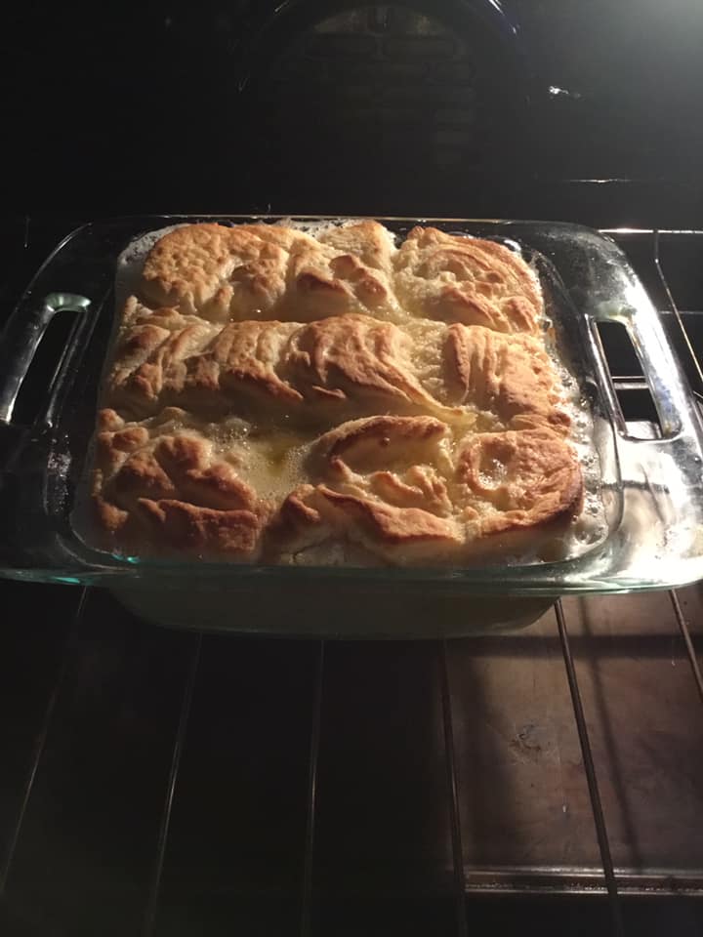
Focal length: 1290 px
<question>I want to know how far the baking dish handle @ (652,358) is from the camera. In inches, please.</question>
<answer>21.3 inches</answer>
